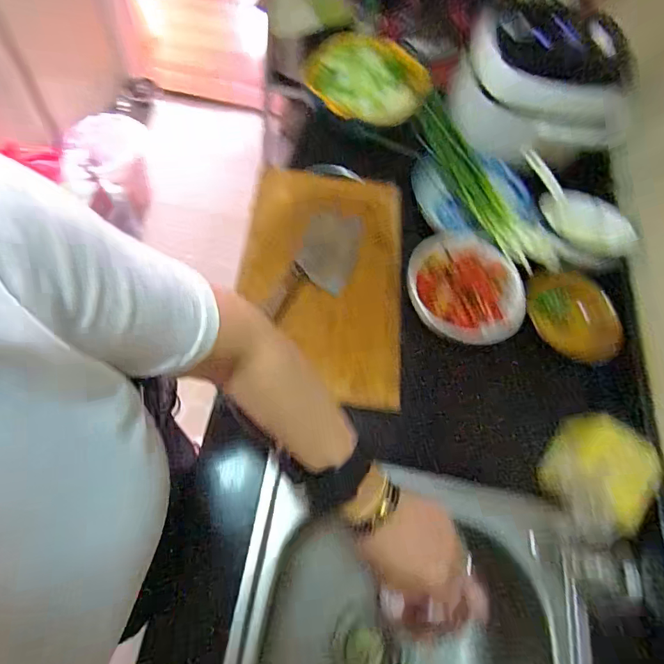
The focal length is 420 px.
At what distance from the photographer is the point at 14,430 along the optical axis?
0.175m

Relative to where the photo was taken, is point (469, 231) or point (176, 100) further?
point (176, 100)

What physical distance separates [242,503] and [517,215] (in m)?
0.578

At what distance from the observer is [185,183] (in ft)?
4.890

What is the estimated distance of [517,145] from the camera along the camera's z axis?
672 millimetres

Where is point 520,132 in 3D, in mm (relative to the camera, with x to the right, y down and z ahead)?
(286, -311, 665)

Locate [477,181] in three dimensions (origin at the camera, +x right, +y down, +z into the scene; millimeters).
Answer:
(229, -244, 690)

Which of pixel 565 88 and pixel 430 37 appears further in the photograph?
pixel 430 37

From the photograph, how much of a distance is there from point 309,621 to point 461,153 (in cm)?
73.5

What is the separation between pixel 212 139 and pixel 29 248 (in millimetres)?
1787

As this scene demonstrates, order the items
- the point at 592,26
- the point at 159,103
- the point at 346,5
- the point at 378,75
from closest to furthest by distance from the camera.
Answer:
the point at 592,26 < the point at 378,75 < the point at 346,5 < the point at 159,103

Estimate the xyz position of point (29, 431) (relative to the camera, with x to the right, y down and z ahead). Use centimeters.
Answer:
(-13.7, 4.4, 18.1)

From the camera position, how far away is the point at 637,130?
2.036 feet

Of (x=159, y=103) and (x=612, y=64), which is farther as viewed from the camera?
(x=159, y=103)

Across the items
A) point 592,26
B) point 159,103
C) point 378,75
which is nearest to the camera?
point 592,26

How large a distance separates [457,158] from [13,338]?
694 mm

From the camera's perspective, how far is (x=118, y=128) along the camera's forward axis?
1260 mm

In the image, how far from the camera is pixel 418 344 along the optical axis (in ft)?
2.060

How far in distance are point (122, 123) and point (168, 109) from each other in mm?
478

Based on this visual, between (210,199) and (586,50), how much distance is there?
1.234 metres

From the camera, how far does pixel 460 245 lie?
662mm

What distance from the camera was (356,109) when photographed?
714 millimetres

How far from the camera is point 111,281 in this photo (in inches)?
8.00
